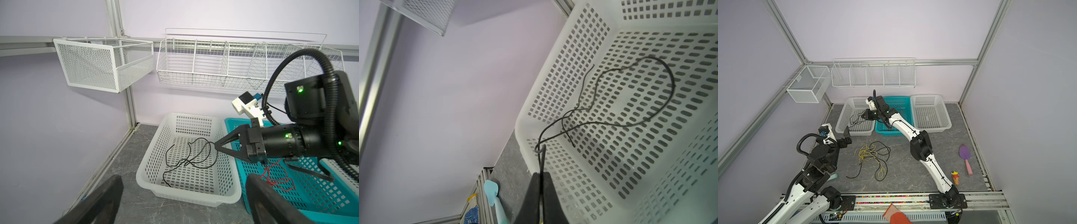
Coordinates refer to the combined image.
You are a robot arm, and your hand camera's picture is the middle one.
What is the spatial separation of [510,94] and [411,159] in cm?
39.2

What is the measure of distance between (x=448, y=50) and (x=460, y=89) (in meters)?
0.108

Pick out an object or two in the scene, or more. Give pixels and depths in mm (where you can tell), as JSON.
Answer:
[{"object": "light blue spatula", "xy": [492, 195], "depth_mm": 460}, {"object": "thin black cable", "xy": [601, 122]}]

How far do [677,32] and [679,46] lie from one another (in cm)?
2.6

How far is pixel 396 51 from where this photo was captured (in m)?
0.305

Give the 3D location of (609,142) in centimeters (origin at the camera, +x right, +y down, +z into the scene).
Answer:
(12.5, 5.9, 23.0)

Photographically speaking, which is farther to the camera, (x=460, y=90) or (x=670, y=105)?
(x=460, y=90)

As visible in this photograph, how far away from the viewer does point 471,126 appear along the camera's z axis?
0.478m

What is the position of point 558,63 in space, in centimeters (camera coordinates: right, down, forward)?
(3.9, -8.9, 27.3)

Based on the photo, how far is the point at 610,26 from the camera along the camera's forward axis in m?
0.275

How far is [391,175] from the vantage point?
0.416m

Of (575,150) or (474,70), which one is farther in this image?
(474,70)

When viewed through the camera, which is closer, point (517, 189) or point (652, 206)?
point (652, 206)

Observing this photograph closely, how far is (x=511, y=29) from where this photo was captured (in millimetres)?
410

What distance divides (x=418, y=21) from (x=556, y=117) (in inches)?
11.87

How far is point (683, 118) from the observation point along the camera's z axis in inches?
6.73

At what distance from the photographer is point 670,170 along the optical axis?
0.151 meters

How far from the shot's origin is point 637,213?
0.156 metres
